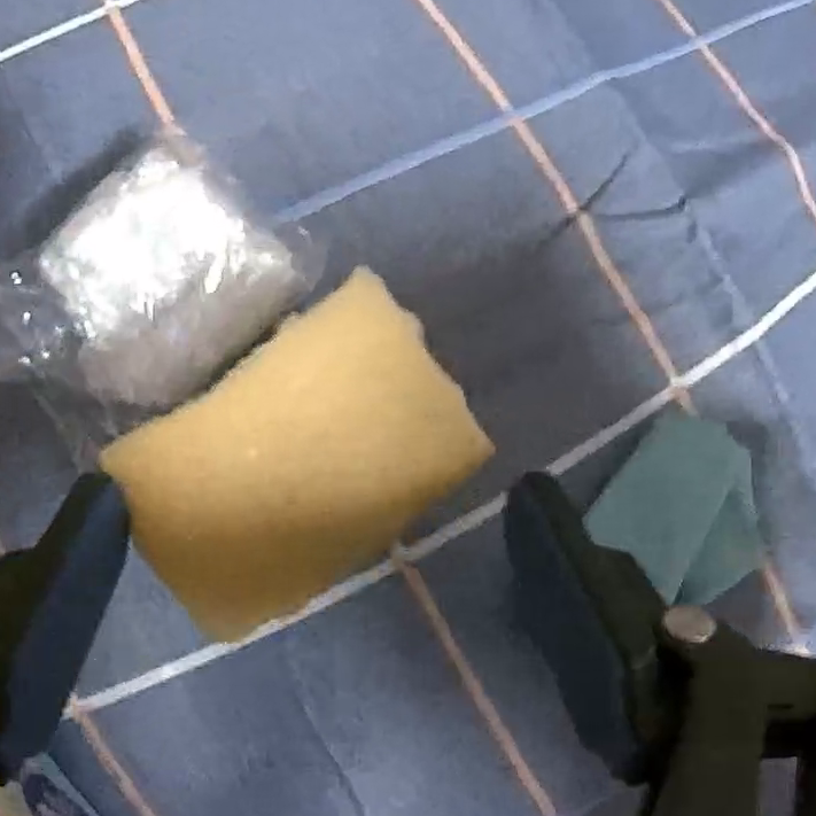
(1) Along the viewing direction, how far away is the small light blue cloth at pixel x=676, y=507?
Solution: 15.1 centimeters
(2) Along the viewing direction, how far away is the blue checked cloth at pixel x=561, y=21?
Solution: 20.7 centimeters
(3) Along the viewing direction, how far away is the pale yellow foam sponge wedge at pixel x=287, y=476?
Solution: 11.4 centimeters
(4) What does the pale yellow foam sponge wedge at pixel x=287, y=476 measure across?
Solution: 4.1 centimeters
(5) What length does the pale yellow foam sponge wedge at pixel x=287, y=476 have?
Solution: 6.0 centimeters
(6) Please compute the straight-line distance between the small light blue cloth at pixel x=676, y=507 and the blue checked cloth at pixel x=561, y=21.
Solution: 15.4 centimeters
